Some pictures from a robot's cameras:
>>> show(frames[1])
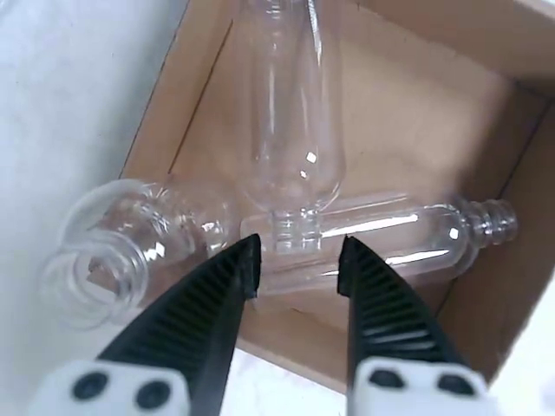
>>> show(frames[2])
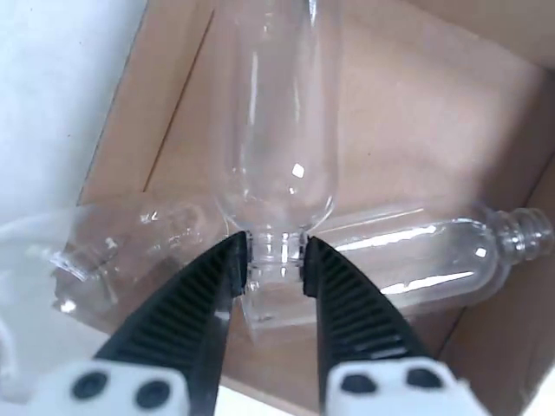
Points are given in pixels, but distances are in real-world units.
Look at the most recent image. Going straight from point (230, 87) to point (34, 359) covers 15 cm.
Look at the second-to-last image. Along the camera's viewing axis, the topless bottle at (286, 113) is 18 cm out.
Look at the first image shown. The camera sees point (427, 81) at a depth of 19 cm.
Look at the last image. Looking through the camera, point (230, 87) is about 16 cm away.
